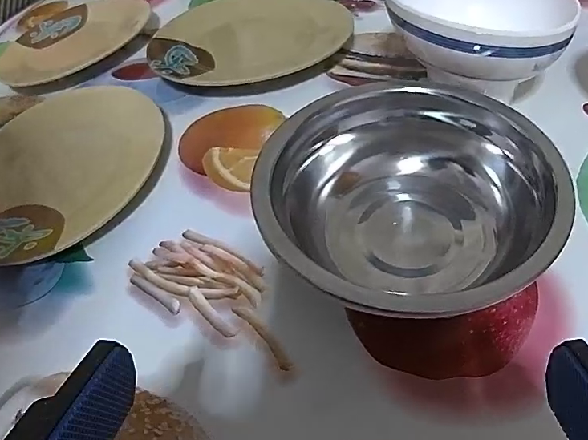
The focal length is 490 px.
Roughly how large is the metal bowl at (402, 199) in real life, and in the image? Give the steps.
Actual span ≈ 12.7 cm
Opposite edges: (252, 185), (572, 216)
Apparent span = √((572 − 252)² + (216 − 185)²) = 321 px
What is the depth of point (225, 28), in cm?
35.3
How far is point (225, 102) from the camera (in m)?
0.301
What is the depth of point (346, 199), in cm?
22.1
